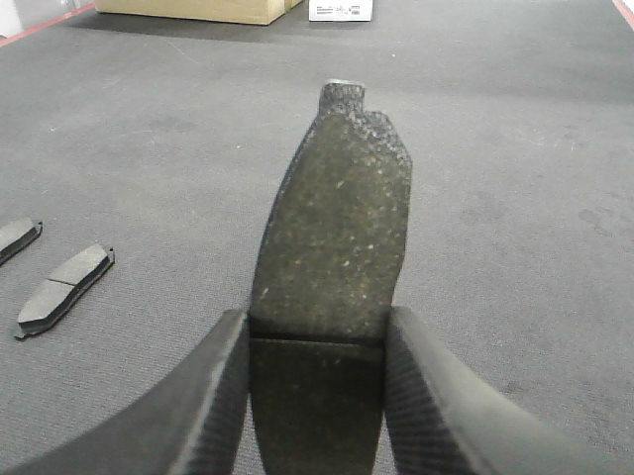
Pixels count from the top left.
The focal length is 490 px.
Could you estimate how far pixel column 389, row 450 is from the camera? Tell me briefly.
31.8 centimetres from the camera.
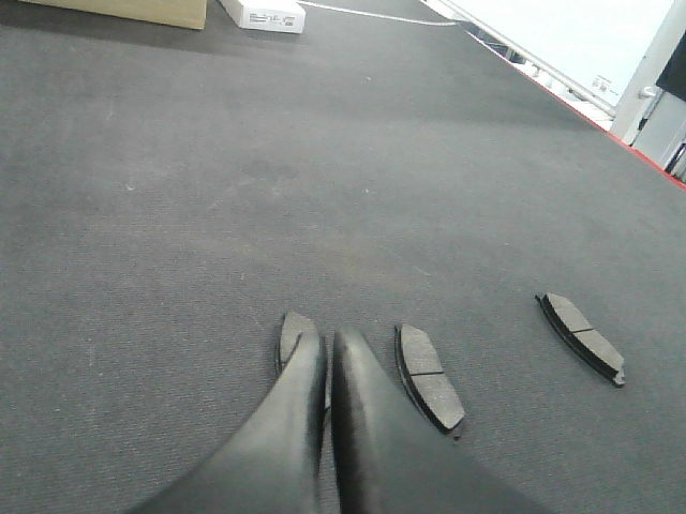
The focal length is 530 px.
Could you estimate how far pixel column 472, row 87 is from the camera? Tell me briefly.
111.5 centimetres from the camera.
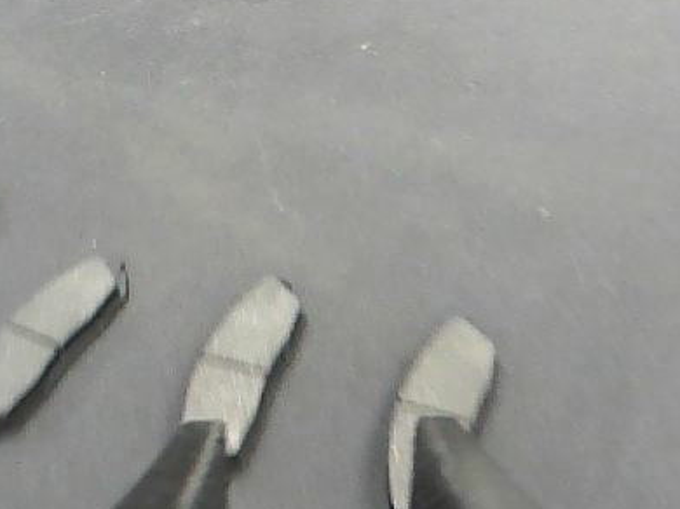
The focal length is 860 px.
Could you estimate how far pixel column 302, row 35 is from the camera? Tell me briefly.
58.1 centimetres from the camera.
